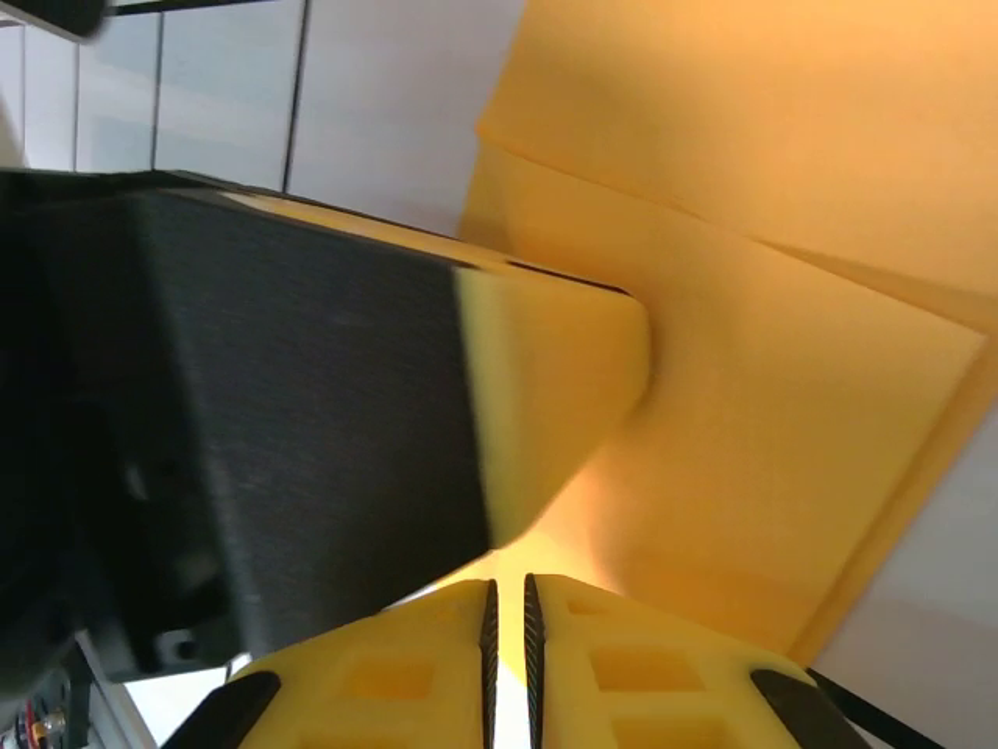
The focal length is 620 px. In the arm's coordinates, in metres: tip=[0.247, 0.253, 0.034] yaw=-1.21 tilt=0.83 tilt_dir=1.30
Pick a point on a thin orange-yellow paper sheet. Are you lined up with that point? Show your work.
Thin orange-yellow paper sheet: at (827, 373)
Spot straight below the gripper: (601, 568)
Error right in the image: about 0.038 m
Error up in the image: about 0.035 m
Image right, in the arm's axes = (cos(yaw), sin(yaw)) = (cos(-1.21), sin(-1.21)) = (0.353, -0.936)
Image up, in the arm's axes = (-sin(yaw), cos(yaw)) = (0.936, 0.353)
Move = error right * image right + error up * image up = 0.038 * (0.353, -0.936) + 0.035 * (0.936, 0.353) = (0.046, -0.023) m
New position = tip + move = (0.247, 0.253) + (0.046, -0.023) = (0.293, 0.230) m
Length of the move = sqrt(0.046^2 + (-0.023)^2) = 0.051 m
Lined up (within 0.02 m)? 0.051 >= 0.02, so no
